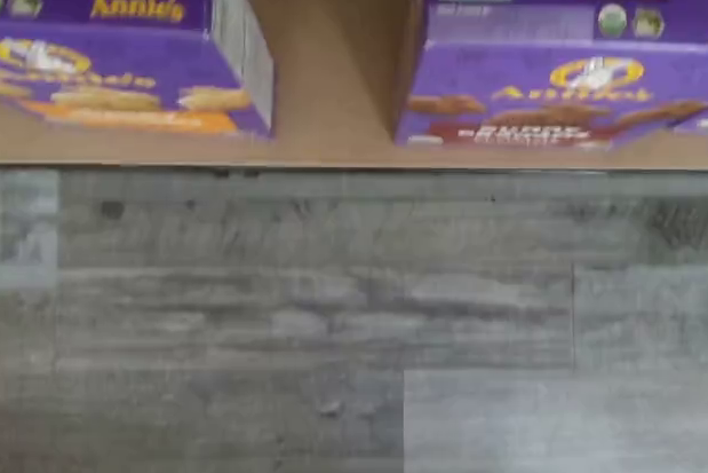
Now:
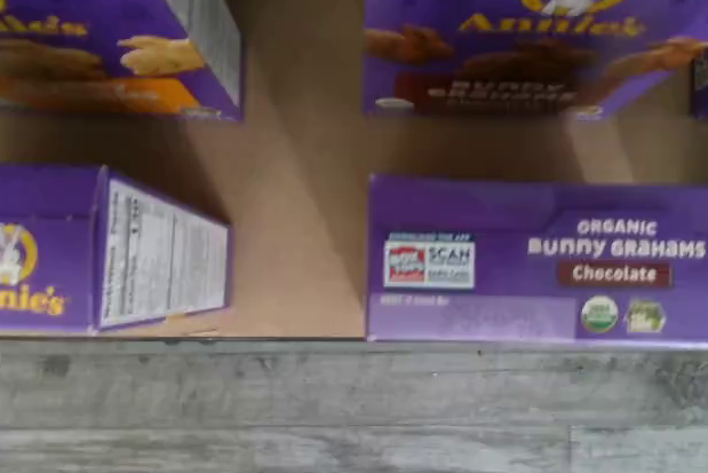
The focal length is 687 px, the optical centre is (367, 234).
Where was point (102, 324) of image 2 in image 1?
[211, 34]
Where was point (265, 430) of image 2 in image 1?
[301, 267]
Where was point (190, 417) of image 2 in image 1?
[233, 256]
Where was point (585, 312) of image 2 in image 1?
[601, 18]
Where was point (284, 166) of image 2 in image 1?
[321, 13]
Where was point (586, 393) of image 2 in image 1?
[588, 235]
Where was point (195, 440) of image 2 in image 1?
[238, 276]
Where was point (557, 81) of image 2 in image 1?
out of view
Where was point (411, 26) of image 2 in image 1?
out of view
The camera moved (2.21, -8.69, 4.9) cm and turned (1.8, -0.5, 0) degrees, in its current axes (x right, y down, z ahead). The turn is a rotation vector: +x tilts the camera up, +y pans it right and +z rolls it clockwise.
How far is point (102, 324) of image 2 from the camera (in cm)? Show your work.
In image 1: (211, 34)
Lens distortion: small
Without the rotation = (211, 34) rotated by (-1.8, 0.5, 0) degrees = (219, 58)
Parallax in y = 58 - 324 = -266 px
Pixels from centre = 58 - 234 = -176 px
Depth = (focal length * move down - pixels from centre * move ahead) / parallax = (687 * (-8.69) - (-176) * 4.9) / (-266) = (-5970.03 - (-862.4)) / (-266) = -5107.63 / (-266) = 19.2 cm
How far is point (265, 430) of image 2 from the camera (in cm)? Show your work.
In image 1: (301, 267)
Lens distortion: small
Without the rotation = (301, 267) rotated by (-1.8, 0.5, 0) degrees = (307, 289)
Parallax in y = 289 - 430 = -141 px
Pixels from centre = 289 - 234 = 55 px
Depth = (focal length * move down - pixels from centre * move ahead) / parallax = (687 * (-8.69) - 55 * 4.9) / (-141) = (-5970.03 - 269.5) / (-141) = -6239.53 / (-141) = 44.3 cm
